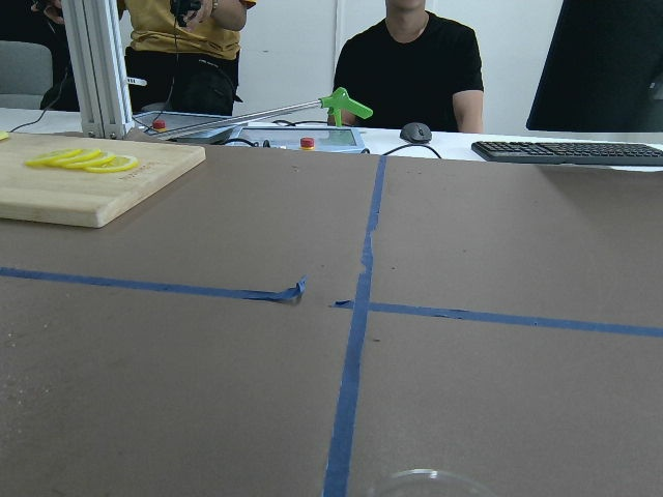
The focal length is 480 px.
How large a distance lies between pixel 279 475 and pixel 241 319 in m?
0.121

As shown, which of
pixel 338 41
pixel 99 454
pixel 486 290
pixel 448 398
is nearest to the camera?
pixel 99 454

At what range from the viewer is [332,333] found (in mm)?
296

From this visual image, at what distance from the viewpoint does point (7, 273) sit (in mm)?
349

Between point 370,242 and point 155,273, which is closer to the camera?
point 155,273

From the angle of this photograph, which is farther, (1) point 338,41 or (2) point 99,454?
(1) point 338,41

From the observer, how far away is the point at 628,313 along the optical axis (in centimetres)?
33.0

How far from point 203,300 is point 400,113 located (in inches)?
53.07

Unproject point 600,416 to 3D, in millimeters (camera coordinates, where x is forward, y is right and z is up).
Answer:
(240, 135, -86)

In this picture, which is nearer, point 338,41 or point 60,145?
point 60,145

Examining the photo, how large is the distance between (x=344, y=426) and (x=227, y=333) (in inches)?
3.91

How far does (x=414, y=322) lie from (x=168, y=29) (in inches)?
66.18

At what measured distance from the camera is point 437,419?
235 mm

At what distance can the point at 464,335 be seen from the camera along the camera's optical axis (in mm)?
300

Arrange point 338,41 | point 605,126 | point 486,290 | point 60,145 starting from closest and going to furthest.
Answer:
1. point 486,290
2. point 60,145
3. point 605,126
4. point 338,41

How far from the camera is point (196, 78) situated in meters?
1.579

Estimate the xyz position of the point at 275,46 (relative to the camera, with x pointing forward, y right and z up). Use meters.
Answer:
(2.437, -0.293, 1.023)

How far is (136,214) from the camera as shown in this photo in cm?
45.7

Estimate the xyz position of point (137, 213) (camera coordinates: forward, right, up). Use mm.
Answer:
(459, -187, 32)

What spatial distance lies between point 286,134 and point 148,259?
786 millimetres

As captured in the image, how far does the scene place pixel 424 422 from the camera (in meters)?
0.233

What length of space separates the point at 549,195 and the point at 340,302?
0.346 m

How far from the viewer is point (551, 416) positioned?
240mm
